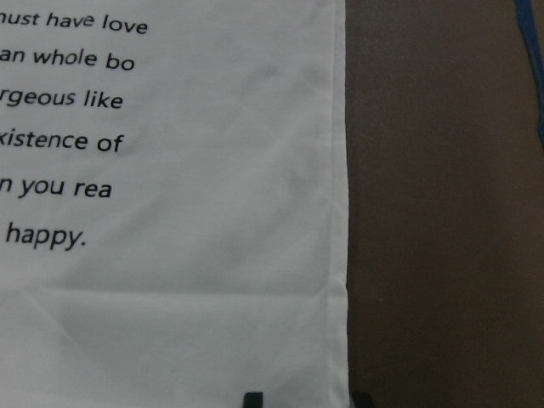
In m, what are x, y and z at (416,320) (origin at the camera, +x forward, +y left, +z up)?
(0.166, -0.061, -0.050)

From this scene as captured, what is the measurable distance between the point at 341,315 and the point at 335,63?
0.124 m

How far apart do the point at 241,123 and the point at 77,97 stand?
0.079m

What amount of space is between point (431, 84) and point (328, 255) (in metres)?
0.104

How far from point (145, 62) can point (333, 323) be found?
153mm

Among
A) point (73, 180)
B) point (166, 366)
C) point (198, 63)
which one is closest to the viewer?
point (166, 366)

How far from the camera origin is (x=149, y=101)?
19.0 centimetres

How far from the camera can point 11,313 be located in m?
0.159

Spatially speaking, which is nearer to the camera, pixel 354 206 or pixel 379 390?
pixel 379 390

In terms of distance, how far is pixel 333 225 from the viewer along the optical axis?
0.579 feet

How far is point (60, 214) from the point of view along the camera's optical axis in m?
0.172

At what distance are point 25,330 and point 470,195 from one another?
0.660 feet

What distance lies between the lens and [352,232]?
0.176 meters

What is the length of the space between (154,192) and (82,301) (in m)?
0.054

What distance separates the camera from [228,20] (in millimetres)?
207

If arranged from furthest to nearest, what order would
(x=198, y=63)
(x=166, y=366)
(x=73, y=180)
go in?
(x=198, y=63)
(x=73, y=180)
(x=166, y=366)

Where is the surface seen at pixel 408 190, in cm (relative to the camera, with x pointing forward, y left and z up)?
(18.3, -6.3, 0.6)

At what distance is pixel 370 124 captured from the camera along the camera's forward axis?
0.631 ft

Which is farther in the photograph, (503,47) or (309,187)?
(503,47)

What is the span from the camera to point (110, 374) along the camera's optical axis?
0.155 m

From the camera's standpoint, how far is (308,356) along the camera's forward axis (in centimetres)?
15.7

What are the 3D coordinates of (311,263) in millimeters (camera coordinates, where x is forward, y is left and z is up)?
(171, -17, -27)
